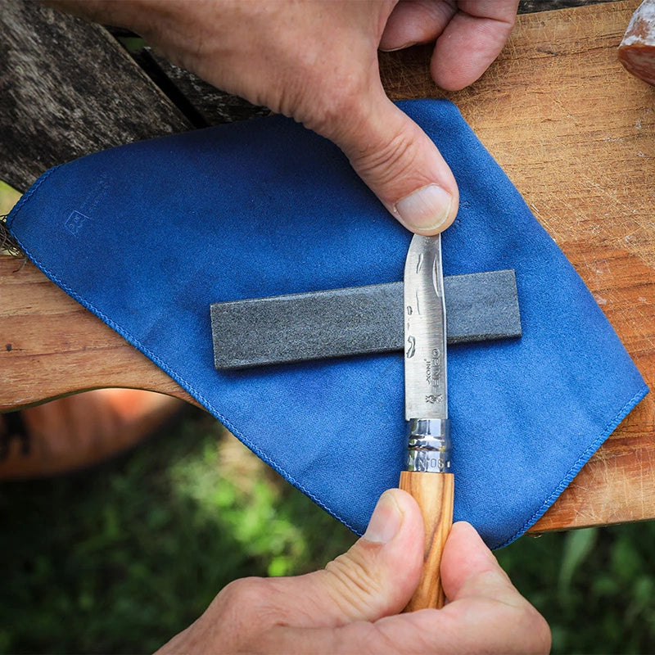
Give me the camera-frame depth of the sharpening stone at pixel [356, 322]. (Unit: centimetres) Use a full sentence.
Relative to the camera, the sharpening stone at pixel [356, 322] sits at a depth of 32.7 cm.
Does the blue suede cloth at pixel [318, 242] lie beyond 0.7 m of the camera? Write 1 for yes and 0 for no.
0
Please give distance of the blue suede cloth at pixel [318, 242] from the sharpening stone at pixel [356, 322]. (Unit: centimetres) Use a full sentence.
Measured in 3D, the distance from the blue suede cloth at pixel [318, 242] to the sharpening stone at pixel [356, 322] is 3.0 cm.
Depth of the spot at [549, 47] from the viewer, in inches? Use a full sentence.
Seen from the camera, the spot at [549, 47] lies at a depth of 13.4 in.
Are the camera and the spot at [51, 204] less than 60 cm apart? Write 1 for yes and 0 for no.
1
